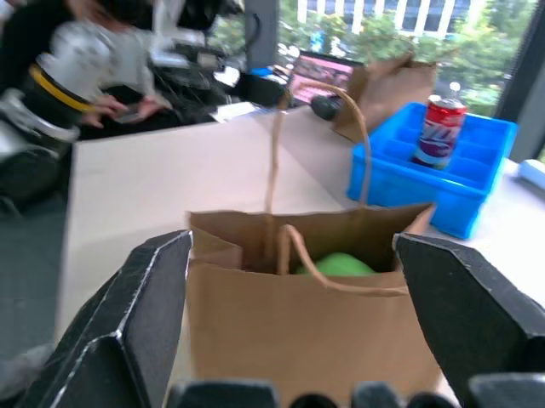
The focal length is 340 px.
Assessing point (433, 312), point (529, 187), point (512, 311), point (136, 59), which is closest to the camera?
point (512, 311)

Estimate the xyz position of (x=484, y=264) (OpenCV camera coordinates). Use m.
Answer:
(0.047, 0.014, 0.072)

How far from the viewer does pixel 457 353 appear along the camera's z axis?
72 mm

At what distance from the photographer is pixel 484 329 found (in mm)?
65

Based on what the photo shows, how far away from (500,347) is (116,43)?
1.164 ft

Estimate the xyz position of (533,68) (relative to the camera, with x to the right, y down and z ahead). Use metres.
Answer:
(0.605, -0.309, 0.762)

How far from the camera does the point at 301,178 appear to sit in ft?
1.878

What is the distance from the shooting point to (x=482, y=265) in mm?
72

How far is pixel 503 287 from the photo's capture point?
6.6cm

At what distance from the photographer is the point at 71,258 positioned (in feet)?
1.330

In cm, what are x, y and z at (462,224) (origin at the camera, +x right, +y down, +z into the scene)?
(25.7, 2.9, 44.4)

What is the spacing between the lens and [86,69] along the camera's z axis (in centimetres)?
31.0

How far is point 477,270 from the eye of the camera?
0.070 m

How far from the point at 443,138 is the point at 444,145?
12mm

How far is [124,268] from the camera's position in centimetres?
7.1

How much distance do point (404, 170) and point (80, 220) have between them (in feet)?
1.522

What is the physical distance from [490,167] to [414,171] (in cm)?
15.8

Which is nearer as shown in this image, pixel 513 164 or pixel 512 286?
pixel 512 286

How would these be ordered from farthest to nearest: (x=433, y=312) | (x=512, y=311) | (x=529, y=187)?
(x=529, y=187) > (x=433, y=312) > (x=512, y=311)

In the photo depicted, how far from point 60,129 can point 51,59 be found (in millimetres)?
66

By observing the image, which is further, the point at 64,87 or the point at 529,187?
the point at 529,187

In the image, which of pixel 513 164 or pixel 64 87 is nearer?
pixel 64 87

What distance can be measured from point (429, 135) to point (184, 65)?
0.381 meters
